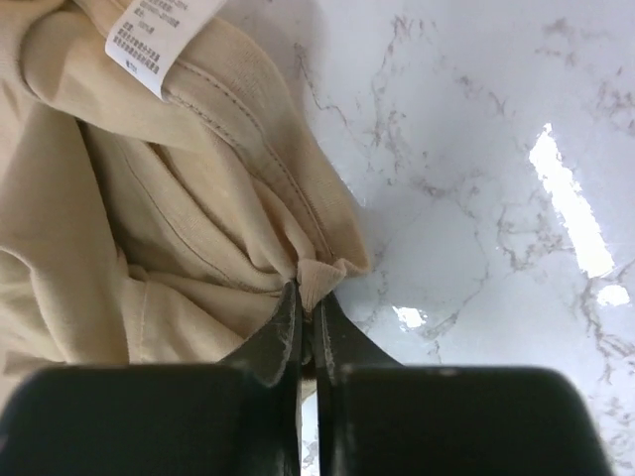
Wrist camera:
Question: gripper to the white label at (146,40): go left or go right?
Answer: Left.

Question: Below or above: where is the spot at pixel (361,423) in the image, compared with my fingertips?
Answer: In the image, the spot at pixel (361,423) is below the fingertips.

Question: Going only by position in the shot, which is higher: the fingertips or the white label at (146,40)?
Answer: The white label at (146,40) is higher in the shot.

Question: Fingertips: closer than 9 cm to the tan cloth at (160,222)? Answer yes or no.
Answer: yes

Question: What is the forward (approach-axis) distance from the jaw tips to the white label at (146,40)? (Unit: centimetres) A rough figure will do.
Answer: About 3 cm, forward only.

